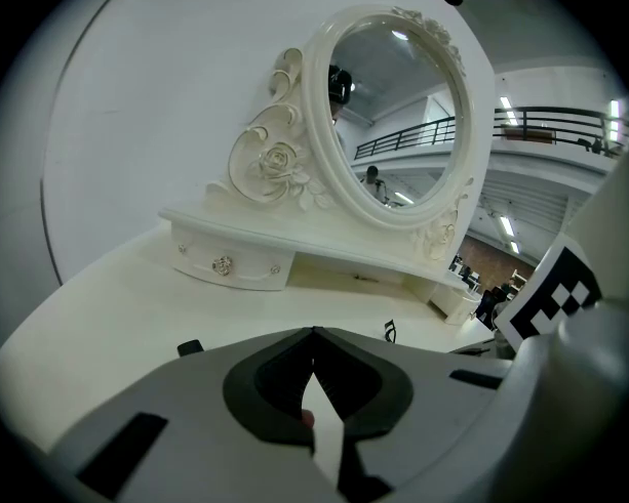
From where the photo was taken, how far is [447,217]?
393mm

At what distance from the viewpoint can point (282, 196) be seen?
276mm

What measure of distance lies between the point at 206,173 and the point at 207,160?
2.7 centimetres

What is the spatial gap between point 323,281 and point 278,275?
124 millimetres

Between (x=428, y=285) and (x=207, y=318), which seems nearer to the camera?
(x=207, y=318)

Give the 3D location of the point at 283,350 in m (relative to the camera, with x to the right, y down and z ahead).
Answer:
(-0.016, 0.054, 0.075)

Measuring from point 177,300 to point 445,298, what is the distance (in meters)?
0.537

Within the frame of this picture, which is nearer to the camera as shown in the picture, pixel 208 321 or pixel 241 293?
pixel 208 321

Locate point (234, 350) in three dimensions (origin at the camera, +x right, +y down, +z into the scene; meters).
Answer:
(-0.043, 0.054, 0.070)

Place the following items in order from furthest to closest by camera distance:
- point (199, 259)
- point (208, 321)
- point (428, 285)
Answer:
point (428, 285), point (199, 259), point (208, 321)

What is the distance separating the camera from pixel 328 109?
219 millimetres

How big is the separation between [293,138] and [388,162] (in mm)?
4602

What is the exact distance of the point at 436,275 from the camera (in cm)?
30.8

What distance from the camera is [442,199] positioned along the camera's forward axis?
0.355 meters

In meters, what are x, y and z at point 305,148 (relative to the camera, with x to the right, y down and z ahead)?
(-0.016, -0.189, 0.251)

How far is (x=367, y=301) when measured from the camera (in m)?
0.295

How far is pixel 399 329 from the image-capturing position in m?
0.240

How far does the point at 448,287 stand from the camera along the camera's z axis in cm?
32.5

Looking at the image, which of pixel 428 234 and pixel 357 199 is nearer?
pixel 357 199

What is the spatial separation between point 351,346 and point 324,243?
152 millimetres

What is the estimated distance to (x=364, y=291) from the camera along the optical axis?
13.10 inches

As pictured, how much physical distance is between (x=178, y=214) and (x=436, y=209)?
54.5cm

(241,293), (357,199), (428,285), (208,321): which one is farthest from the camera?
(428,285)
